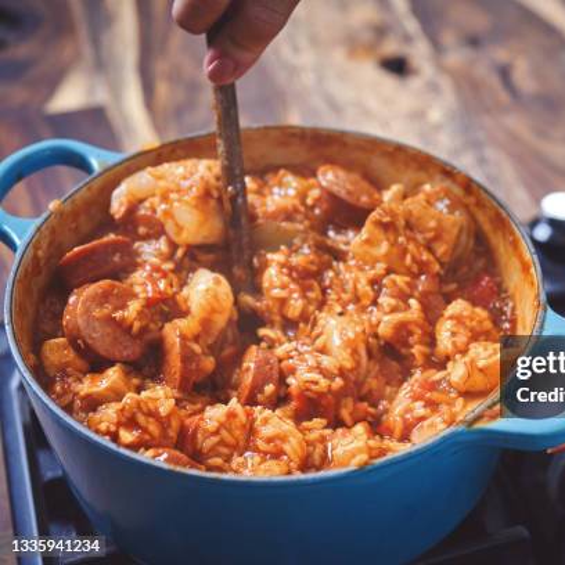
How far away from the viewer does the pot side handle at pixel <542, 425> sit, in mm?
~560 mm.

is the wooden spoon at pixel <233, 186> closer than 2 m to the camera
Yes.

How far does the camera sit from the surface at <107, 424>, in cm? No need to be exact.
~57 cm.

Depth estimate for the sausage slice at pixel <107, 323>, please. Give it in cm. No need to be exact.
~61 cm.

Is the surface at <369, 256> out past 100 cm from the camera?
No.

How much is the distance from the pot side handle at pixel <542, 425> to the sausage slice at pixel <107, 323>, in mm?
~212 mm.

